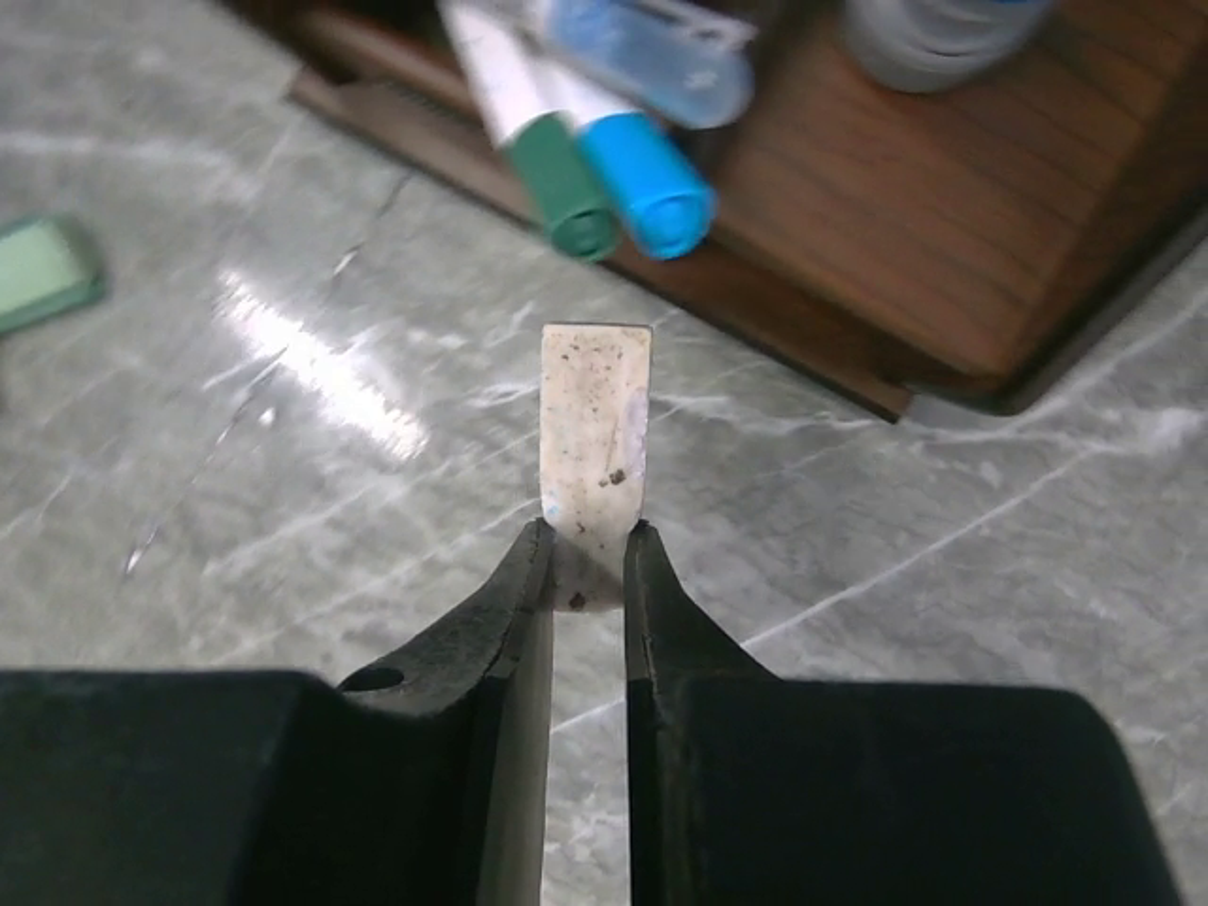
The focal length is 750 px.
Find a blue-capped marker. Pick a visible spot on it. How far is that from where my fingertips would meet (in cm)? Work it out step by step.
Where the fingertips would meet: pixel (591, 541), depth: about 14.9 cm
Blue-capped marker: pixel (665, 202), depth: about 11.4 cm
Ahead = object depth - fingertip depth = 11.4 - 14.9 = -3.5 cm
Right of the fingertips: about 1.3 cm
Down from the fingertips: about -5.6 cm
Straight-line distance = sqrt(ahead^2 + right^2 + down^2) = sqrt((-3.5)^2 + 1.3^2 + (-5.6)^2) = 6.7 cm
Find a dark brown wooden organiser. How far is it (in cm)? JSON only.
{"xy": [946, 244], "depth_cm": 13.8}
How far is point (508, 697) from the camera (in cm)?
7.8
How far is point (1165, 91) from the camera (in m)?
0.13
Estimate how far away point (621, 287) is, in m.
0.23
